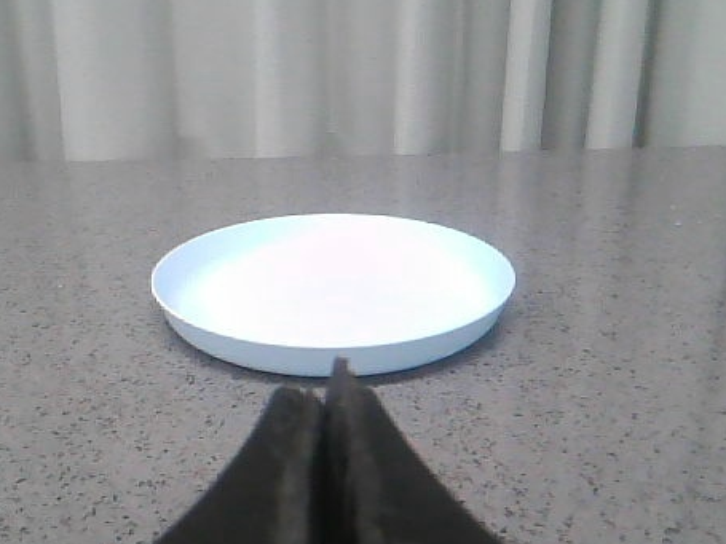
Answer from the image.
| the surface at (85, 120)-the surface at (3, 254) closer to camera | The surface at (3, 254). |
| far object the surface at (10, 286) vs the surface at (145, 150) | The surface at (145, 150). |
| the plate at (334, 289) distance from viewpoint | 429 mm. |
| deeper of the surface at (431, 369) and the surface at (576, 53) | The surface at (576, 53). |
